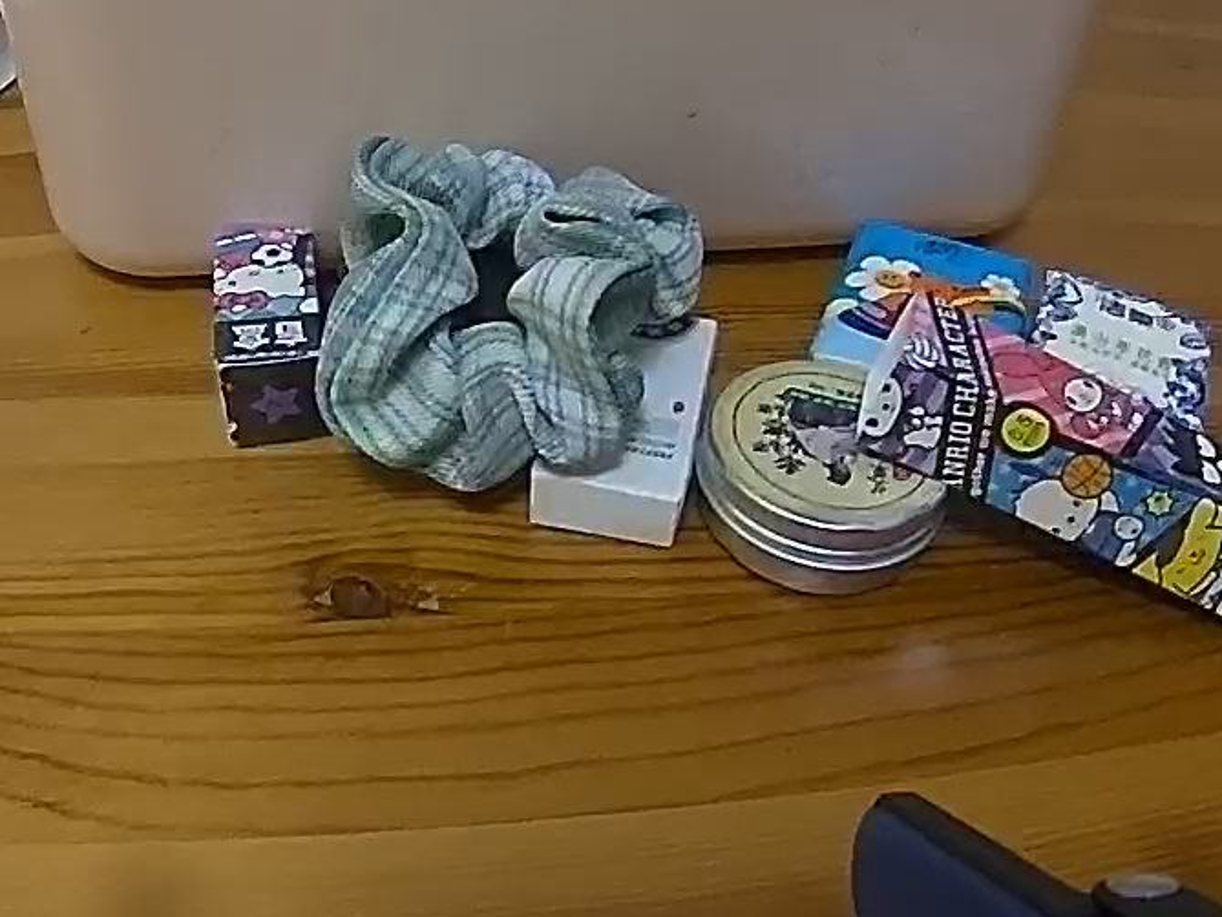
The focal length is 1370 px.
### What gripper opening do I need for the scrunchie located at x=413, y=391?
6.0 cm

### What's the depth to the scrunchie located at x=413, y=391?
26.8 cm

